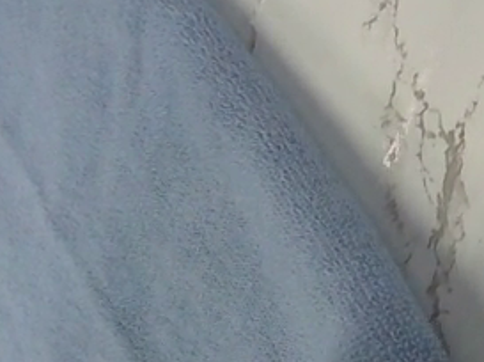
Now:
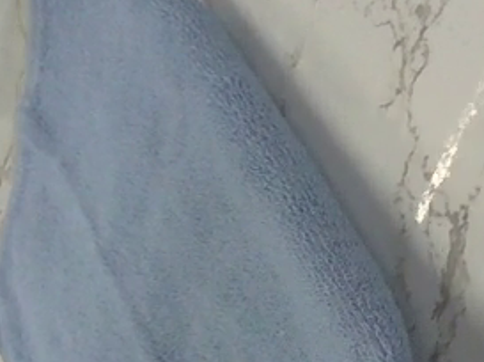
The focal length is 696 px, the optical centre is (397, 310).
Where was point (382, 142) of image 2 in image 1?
[366, 63]
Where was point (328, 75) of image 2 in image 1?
out of view
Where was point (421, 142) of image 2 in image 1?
[409, 59]
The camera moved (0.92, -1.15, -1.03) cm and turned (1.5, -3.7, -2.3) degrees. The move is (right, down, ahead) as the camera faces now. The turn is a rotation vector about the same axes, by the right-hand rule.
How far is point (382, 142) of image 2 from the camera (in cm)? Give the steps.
In image 1: (366, 63)
Lens distortion: small
Without the rotation = (366, 63) rotated by (-1.5, 3.7, 2.3) degrees = (421, 83)
Shift in y = 83 - 142 = -59 px
Pixels from centre = 83 - 310 = -227 px
Depth = (focal length * move down - pixels from centre * move ahead) / shift = (696 * (-1.15) - (-227) * (-1.03)) / (-59) = (-800.4 - 233.81) / (-59) = -1034.21 / (-59) = 17.5 cm
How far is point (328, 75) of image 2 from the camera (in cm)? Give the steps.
In image 1: out of view, so can't triangulate
Estimated depth ~ 18.5 cm
